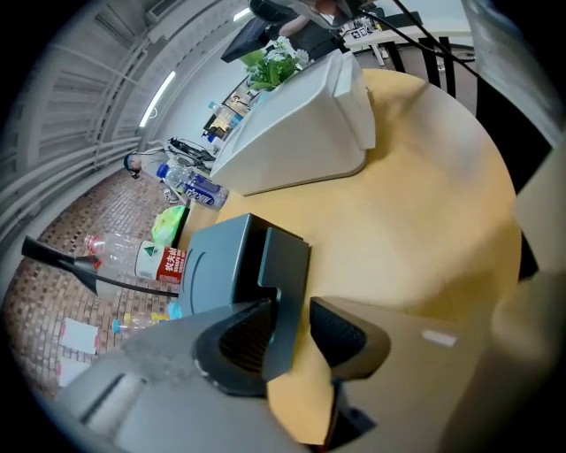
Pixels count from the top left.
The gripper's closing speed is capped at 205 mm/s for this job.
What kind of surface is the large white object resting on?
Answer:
It rests on a light wood-coloured tabletop with a rounded edge.
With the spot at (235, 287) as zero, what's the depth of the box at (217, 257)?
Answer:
Taking the spot at (235, 287) as the reference, the box at (217, 257) is farther away by 0.9 inches.
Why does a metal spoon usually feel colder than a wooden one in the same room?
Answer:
Metal conducts heat away from your hand faster than wood does.
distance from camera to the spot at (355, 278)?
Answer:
Measured from the camera, the spot at (355, 278) is 3.5 inches away.
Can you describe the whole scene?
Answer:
A wide, tilted view shows a gripper reaching toward a dark grey-blue box-like object on a wood-coloured table. A large white object sits farther back, with plastic bottles and a green package along one side. Behind them are a plant with white flowers, ceiling lights and what looks like an office or lab.
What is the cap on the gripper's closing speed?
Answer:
205 mm/s
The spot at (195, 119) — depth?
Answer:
The estimated depth of the spot at (195, 119) from the camera is 89.8 inches.
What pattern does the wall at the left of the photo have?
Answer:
It has a brick pattern in brownish and pale tones.
